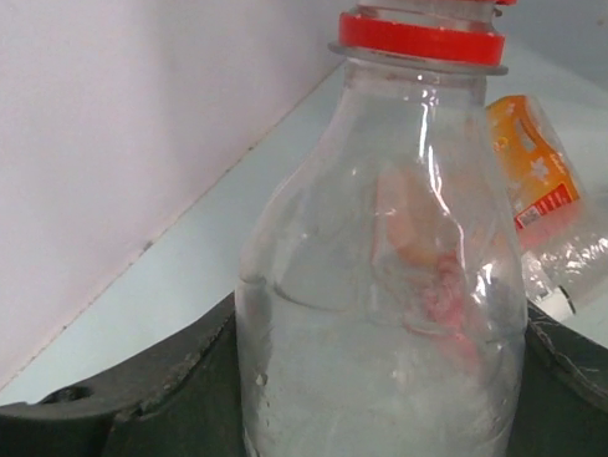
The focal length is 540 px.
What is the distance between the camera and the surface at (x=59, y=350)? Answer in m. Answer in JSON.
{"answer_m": 0.670}
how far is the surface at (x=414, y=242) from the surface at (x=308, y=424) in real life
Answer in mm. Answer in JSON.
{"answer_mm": 39}
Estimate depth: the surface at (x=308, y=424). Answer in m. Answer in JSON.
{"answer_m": 0.099}
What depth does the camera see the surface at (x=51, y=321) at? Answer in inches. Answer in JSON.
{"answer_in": 27.7}
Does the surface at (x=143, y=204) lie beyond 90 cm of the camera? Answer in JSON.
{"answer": false}
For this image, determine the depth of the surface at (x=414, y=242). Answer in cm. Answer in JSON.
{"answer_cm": 9.1}
